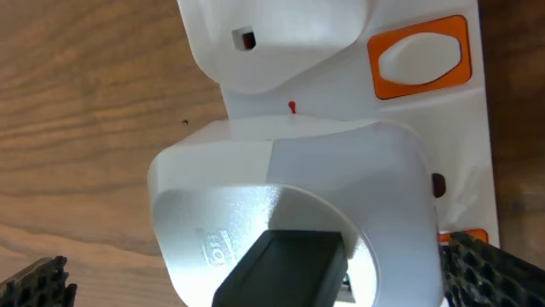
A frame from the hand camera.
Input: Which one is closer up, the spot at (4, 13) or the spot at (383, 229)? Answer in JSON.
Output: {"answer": "spot at (383, 229)"}
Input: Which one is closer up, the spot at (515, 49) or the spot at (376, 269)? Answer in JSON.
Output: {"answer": "spot at (376, 269)"}
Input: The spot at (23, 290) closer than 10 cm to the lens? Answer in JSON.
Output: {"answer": true}
